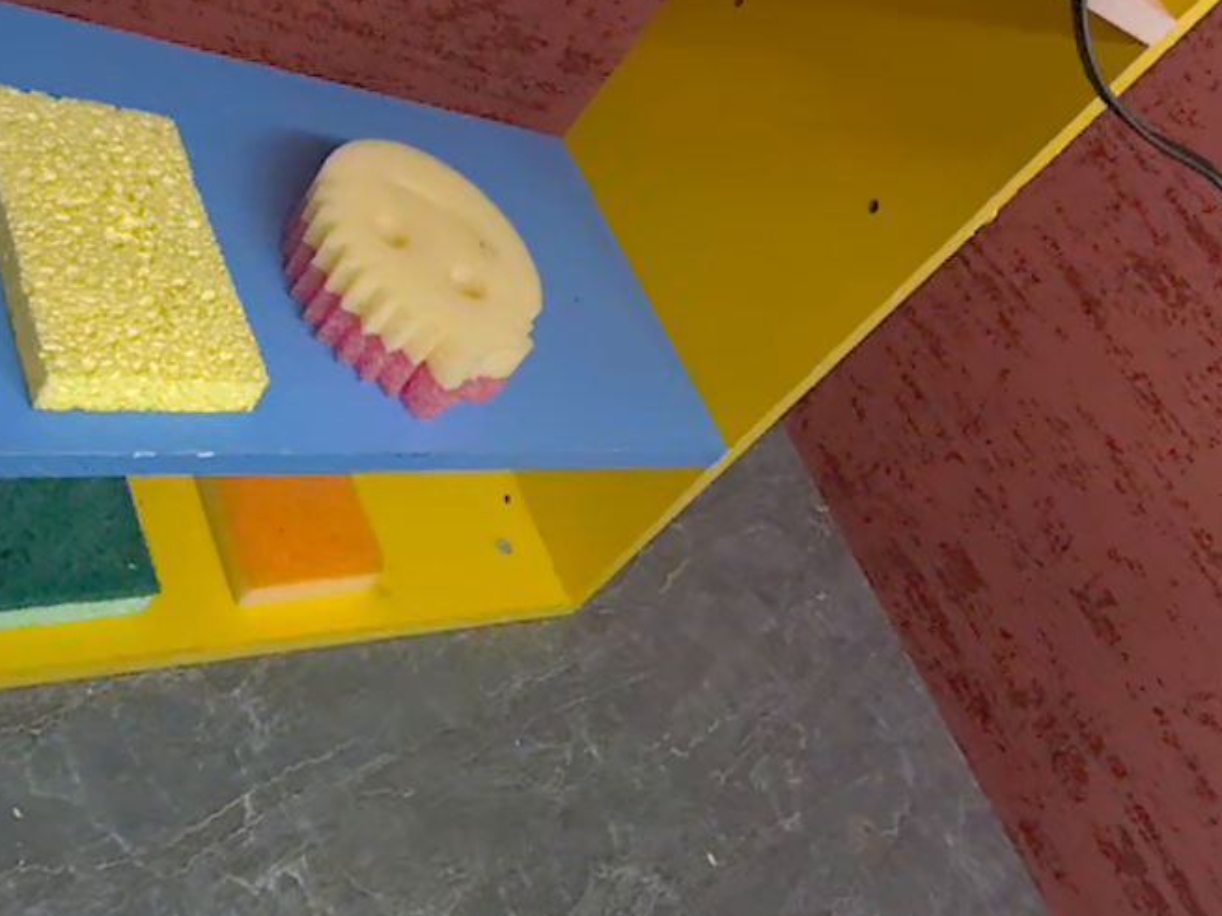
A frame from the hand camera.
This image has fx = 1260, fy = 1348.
check: width of the round smiley sponge @ (418, 288) < 200mm?
A) No
B) Yes
B
Let me know the depth of the round smiley sponge @ (418, 288).
A) 237mm
B) 1898mm
C) 949mm
D) 474mm
D
What's the depth of the yellow sponge @ (133, 327) in this frame?
A) 406mm
B) 269mm
C) 613mm
A
